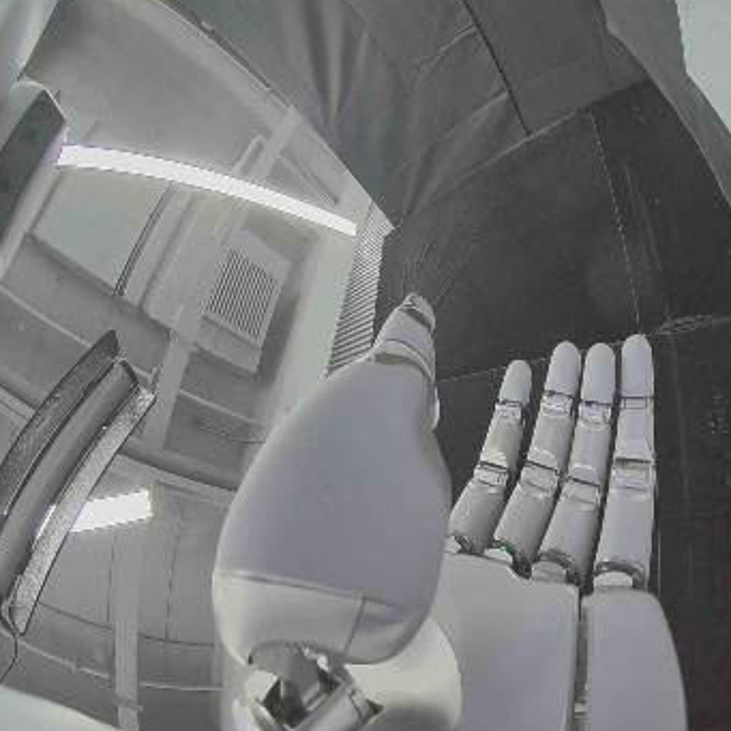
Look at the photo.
Measure the straight-line distance from the wall vent at 239,296 to the spot at pixel 215,335.
Answer:
0.3 metres
Does the spot at pixel 230,112 sit beyond the 1.5 metres mark from the camera?
Answer:
yes
Depth reading at the spot at pixel 215,335?
Answer:
1.9 metres
Which is further off, the spot at pixel 181,256 or the spot at pixel 631,108?
Answer:
the spot at pixel 181,256
Is the spot at pixel 236,232 further back in the scene than the spot at pixel 676,457?
Answer:
yes
